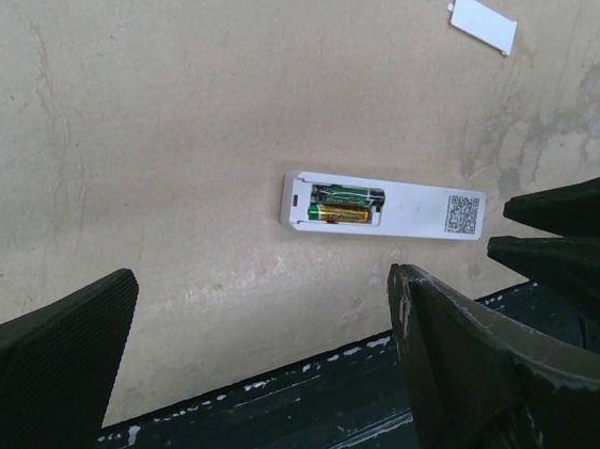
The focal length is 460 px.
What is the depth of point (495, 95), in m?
0.348
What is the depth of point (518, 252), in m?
0.226
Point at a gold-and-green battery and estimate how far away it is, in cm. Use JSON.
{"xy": [330, 213], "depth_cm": 27.7}
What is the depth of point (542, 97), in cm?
36.9
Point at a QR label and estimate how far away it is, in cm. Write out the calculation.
Pixel: (462, 204)
Edge pixels: (459, 233), (465, 196)
Size in pixels = sqrt((465 - 459)^2 + (233 - 196)^2) = 37 px
Actual size: about 2.6 cm
Distance = focal length * actual size / size in pixels = 460 * 2.6 / 37 = 32.3 cm
